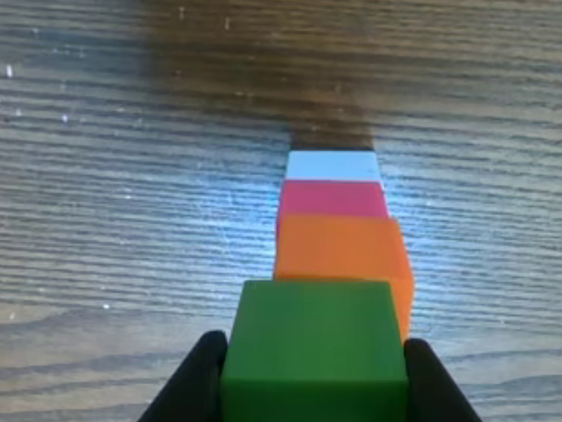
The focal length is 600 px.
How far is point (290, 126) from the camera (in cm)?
17.6
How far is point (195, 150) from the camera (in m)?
0.178
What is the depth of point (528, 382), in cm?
20.7
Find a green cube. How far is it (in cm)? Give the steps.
Position in the image: (313, 382)
Opposite edges: (220, 393), (406, 393)
Span in the image = 406 - 220 = 186 px
Actual span ≈ 2.4 cm
Distance = focal length · actual span / span in the image = 600 · 2.4 / 186 = 7.7 cm
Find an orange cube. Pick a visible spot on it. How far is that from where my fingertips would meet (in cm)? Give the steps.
Where the fingertips would meet: at (315, 369), depth ≈ 9.9 cm
Orange cube: at (330, 246), depth ≈ 11.5 cm
Forward = object depth - fingertip depth = 11.5 - 9.9 = 1.6 cm
Right of the fingertips ≈ 0.3 cm
Down from the fingertips ≈ -1.9 cm
Straight-line distance = √(forward² + right² + down²) = √(1.6² + 0.3² + (-1.9)²) = 2.5 cm
